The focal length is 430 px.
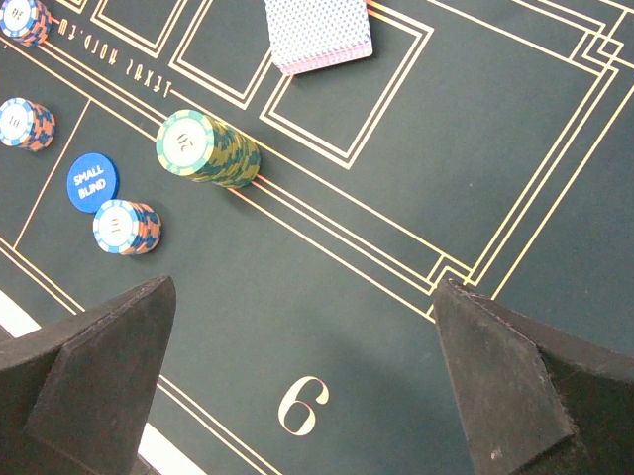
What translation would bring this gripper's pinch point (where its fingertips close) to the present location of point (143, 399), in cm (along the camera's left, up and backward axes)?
(4.5, -2.9, 2.6)

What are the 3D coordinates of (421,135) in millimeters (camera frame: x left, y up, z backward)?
(-68, 67, -282)

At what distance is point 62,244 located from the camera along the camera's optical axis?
0.357 m

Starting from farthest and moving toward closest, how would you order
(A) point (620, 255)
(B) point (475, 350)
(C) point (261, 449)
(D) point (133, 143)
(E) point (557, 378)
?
(D) point (133, 143)
(C) point (261, 449)
(A) point (620, 255)
(B) point (475, 350)
(E) point (557, 378)

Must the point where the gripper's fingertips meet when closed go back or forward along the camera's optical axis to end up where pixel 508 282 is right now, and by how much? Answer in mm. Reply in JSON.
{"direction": "forward", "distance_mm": 116}

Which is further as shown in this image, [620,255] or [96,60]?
[96,60]

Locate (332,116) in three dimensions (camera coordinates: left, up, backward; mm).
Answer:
(-10, 84, -299)

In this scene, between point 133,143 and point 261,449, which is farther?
point 133,143

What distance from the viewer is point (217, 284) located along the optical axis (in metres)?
0.318

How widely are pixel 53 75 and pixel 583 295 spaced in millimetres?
438

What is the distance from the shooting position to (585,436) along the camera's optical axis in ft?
0.229

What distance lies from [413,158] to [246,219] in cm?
12.5

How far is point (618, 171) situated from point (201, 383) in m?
0.309

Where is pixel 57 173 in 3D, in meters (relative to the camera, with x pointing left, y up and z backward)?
(0.221, 0.054, -0.361)

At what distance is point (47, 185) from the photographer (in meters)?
0.364

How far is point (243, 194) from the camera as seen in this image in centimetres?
31.5

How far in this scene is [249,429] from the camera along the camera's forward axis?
1.008 ft

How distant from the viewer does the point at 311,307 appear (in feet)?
0.978

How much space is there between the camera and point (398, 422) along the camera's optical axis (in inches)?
11.01

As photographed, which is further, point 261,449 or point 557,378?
point 261,449

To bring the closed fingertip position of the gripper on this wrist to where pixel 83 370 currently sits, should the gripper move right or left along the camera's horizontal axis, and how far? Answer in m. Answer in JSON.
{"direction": "left", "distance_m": 0.045}

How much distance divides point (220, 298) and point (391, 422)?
14.6cm

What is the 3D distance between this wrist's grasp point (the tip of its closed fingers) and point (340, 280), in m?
0.146

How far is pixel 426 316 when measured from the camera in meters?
0.278

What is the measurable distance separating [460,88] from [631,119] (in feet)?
0.325

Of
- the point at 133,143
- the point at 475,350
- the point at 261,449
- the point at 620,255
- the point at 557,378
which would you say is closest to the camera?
the point at 557,378

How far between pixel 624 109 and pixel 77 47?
40.8cm
